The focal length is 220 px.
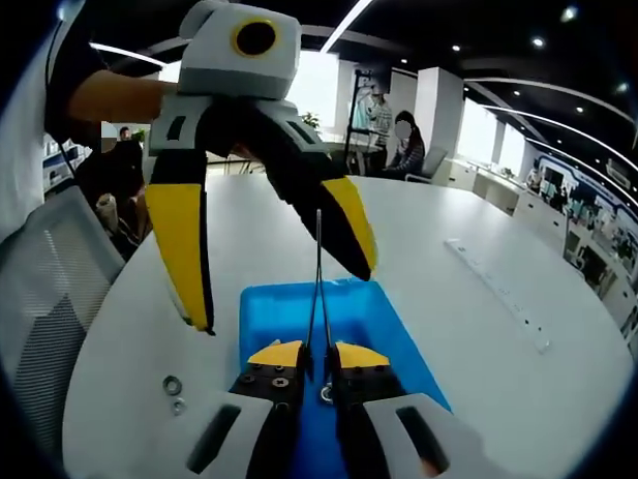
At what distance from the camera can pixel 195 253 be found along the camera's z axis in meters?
0.067

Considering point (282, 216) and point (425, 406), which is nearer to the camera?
point (425, 406)

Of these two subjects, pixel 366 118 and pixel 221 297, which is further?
pixel 366 118

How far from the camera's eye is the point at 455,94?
2879 mm

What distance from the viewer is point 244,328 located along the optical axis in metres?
0.140

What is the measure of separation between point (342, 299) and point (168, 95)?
211mm

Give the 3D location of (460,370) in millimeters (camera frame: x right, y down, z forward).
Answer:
(143, 131, 155)

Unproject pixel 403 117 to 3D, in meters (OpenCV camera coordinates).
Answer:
(0.823, -1.196, 1.779)

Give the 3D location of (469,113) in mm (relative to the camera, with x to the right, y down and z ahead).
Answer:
(3282, -2789, 3324)

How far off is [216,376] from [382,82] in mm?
1973

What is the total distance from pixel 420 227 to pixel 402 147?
6.383 feet

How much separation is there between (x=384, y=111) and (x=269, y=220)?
1963 millimetres

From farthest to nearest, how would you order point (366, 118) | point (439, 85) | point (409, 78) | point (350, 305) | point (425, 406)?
point (409, 78) > point (439, 85) > point (366, 118) > point (350, 305) > point (425, 406)

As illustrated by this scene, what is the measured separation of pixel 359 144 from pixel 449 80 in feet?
9.529

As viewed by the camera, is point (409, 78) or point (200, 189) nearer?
point (200, 189)

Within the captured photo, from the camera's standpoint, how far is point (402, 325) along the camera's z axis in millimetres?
148

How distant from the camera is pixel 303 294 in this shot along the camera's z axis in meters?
0.183

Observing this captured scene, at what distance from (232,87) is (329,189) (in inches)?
3.54

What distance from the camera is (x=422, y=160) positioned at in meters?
1.898

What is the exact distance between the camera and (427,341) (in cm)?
19.1

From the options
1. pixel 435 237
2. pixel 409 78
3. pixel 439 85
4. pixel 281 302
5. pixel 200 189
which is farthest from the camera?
pixel 409 78

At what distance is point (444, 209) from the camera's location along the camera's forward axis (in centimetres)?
56.4

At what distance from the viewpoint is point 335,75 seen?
3.277 metres
